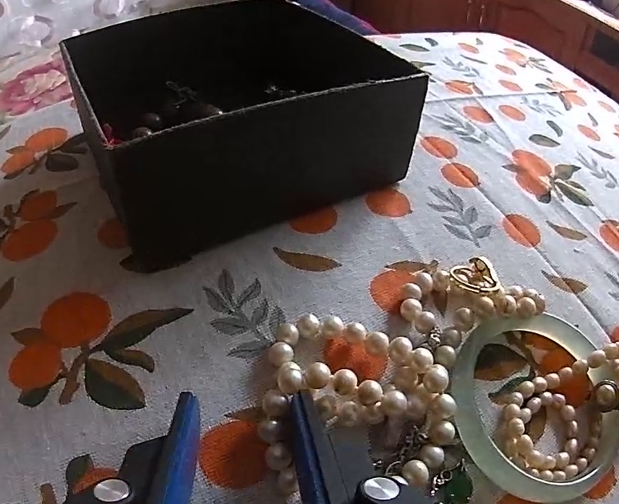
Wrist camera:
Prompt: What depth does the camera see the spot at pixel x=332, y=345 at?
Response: approximately 142 millimeters

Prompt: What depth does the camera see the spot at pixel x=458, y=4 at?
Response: approximately 1341 millimeters

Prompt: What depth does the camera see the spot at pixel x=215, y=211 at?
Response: approximately 154 millimeters

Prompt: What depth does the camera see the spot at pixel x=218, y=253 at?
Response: approximately 167 millimeters

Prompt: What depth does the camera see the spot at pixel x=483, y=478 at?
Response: approximately 115 millimeters

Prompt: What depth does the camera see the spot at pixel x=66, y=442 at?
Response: approximately 110 millimeters

